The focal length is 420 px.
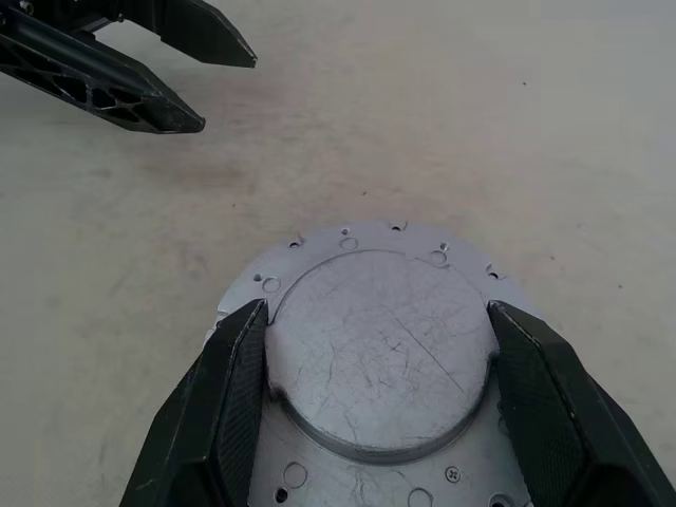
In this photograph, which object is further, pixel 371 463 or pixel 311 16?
pixel 311 16

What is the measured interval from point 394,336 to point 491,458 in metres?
0.032

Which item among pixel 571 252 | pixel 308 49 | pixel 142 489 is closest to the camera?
pixel 142 489

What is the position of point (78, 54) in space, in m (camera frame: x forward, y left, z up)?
(0.133, 0.082, 0.064)

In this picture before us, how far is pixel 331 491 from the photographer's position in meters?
0.082

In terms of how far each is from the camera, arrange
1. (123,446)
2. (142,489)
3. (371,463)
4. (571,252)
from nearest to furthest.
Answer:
(142,489) < (371,463) < (123,446) < (571,252)

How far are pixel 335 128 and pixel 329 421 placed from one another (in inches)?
5.87

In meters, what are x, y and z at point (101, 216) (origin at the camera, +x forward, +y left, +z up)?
(0.169, 0.094, 0.015)

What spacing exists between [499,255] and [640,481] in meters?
0.100

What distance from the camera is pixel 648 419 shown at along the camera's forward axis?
4.56 inches

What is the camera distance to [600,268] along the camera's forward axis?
0.478 feet

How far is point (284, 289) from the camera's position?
109 millimetres

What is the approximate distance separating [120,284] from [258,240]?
2.02 inches

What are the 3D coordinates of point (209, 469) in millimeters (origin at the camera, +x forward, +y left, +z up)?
(62, 18, -32)

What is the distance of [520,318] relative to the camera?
0.304 feet

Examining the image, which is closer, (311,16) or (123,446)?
(123,446)

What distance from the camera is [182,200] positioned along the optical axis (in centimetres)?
17.3

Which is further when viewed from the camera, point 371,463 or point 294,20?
point 294,20

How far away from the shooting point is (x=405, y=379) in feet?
0.302

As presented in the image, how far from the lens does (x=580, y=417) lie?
0.066m

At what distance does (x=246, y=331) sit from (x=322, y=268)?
0.104 feet

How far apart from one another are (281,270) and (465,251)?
0.169 feet

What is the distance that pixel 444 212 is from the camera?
0.546 feet
